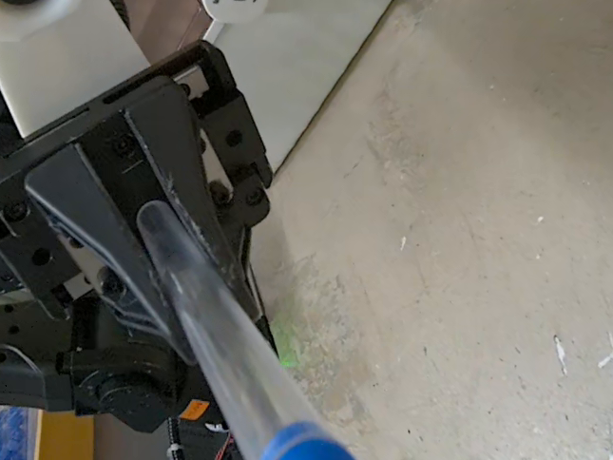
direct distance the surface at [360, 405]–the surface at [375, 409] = 0.015 metres
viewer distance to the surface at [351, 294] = 0.471 metres
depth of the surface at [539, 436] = 0.335 metres
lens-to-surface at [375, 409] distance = 0.426 metres
